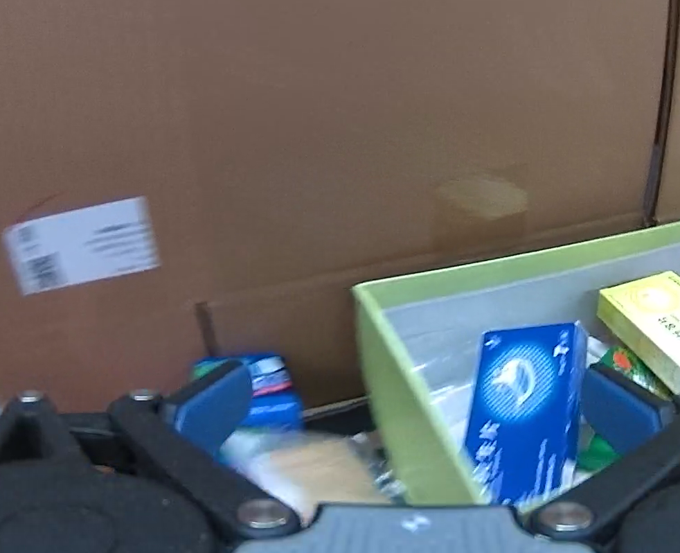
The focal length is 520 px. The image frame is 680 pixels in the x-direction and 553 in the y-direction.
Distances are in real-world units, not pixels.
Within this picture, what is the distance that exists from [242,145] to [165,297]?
0.10 meters

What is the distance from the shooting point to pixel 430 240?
30.9 centimetres

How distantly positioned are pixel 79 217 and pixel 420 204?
19.4 centimetres

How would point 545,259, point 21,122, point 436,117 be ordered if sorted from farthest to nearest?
point 545,259, point 436,117, point 21,122

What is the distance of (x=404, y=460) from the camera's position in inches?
10.30

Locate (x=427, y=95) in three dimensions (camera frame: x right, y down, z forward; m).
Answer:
(0.047, -0.099, 0.265)

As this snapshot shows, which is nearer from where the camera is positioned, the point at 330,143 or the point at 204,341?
the point at 330,143

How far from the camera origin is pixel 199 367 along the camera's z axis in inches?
11.93

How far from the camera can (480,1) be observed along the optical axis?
0.806 feet

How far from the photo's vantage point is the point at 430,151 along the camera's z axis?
28.2 cm

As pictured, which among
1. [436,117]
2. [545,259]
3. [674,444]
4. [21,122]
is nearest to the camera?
[674,444]

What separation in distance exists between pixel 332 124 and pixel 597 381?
0.20 metres

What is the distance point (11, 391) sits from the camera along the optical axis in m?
0.28

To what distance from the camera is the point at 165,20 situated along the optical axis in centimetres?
21.3

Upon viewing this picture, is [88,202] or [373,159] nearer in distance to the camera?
[88,202]

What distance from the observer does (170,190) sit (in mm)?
253

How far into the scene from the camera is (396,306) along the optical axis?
0.30 meters

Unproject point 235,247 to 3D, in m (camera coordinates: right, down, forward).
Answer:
(-0.058, -0.016, 0.278)

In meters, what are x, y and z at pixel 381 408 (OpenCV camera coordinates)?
(0.024, 0.079, 0.298)

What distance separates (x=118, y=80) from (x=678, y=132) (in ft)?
1.27

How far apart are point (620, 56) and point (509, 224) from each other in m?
0.14

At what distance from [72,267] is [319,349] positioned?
6.25 inches
